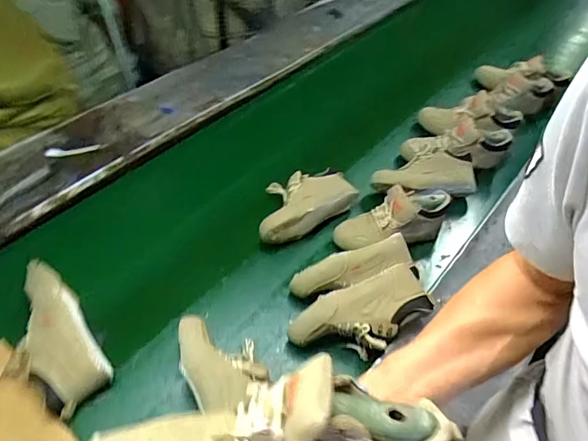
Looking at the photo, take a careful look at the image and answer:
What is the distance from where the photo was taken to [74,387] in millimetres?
743

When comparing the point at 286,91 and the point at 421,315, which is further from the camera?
the point at 286,91

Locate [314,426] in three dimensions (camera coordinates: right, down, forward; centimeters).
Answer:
(1.5, 15.0, 31.5)

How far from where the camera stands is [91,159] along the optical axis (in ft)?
3.751

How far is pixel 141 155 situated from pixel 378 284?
27.04 inches

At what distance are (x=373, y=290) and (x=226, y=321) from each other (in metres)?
0.312

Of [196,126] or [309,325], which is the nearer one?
[309,325]

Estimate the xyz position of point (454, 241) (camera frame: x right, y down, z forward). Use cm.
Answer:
(39.0, 5.3, 107.2)

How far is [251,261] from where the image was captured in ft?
3.347

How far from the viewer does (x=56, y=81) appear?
159.6 cm

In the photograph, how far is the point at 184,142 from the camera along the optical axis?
1.244 m

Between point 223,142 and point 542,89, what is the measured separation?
3.204ft

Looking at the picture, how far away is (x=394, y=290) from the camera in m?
0.841

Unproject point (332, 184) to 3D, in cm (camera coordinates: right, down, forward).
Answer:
(9.4, -8.6, 107.6)

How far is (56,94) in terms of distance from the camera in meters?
1.641

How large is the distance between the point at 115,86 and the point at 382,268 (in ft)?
5.503

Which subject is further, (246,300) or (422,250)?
(422,250)

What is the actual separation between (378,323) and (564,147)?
0.589 m

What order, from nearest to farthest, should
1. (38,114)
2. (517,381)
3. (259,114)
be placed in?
(517,381) < (259,114) < (38,114)

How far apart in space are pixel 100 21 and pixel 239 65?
3.527 ft

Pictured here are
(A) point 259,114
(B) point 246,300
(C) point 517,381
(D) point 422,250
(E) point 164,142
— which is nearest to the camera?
(C) point 517,381

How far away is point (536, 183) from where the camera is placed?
33.7 cm

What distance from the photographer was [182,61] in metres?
2.317
